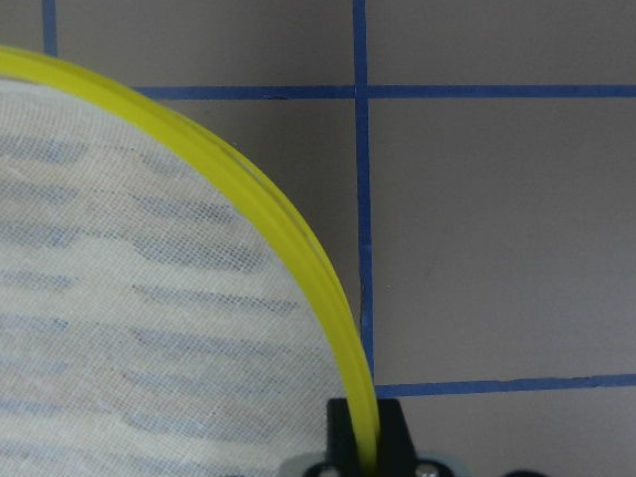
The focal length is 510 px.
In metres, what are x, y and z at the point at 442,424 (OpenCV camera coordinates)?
(0.102, 0.152, 0.417)

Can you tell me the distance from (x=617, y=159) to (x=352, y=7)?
0.247 meters

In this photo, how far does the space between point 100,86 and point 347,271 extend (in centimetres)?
30.2

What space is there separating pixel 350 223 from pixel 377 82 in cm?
11.2

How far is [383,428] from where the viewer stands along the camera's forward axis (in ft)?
0.451

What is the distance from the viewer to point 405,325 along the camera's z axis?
0.411 m

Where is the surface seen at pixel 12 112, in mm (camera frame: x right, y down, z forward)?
(-89, -37, 150)

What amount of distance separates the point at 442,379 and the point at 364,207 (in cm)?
15.4

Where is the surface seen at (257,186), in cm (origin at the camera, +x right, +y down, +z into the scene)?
(-1.5, -1.3, 12.3)

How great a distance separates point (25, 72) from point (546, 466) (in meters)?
0.460

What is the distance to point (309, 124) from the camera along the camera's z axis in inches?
15.73

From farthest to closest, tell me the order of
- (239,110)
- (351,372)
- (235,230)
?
1. (239,110)
2. (235,230)
3. (351,372)

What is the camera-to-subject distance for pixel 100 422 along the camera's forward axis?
0.171 metres

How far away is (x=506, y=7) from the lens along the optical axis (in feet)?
1.314

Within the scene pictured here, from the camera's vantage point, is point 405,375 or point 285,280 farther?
point 405,375

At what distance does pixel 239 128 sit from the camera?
0.398m

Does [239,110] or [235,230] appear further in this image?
[239,110]

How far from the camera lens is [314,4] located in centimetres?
39.5

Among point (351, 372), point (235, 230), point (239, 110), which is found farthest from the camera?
point (239, 110)

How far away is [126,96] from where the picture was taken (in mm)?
120

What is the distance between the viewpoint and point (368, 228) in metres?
0.405

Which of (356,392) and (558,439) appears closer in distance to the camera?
(356,392)

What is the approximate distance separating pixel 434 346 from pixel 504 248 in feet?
0.322
